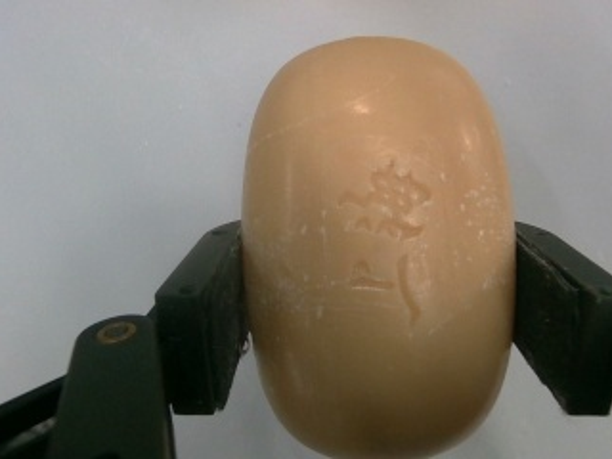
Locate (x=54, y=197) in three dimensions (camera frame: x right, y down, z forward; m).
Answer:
(-0.087, -0.011, 0.151)

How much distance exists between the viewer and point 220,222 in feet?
0.476

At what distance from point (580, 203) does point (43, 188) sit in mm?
187

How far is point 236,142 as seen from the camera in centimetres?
14.7

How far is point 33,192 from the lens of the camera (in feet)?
0.496

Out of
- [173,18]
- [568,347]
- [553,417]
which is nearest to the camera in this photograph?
[568,347]

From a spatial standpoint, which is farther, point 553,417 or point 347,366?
point 553,417

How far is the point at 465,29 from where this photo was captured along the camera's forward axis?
0.477 feet

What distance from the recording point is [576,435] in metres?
0.128

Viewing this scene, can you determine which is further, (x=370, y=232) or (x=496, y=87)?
(x=496, y=87)

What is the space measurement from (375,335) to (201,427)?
9.3 centimetres

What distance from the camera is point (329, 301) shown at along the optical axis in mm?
74

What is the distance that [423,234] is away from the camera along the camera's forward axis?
7.2 centimetres

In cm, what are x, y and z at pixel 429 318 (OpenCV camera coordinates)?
(2.2, 1.6, 7.2)

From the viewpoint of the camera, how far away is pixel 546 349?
0.245 ft

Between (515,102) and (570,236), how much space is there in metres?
0.051

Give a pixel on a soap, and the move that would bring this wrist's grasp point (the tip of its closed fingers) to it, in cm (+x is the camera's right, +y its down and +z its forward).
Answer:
(377, 251), offset (-0.6, -0.5, -4.0)

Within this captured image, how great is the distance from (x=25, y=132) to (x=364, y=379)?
0.148 metres
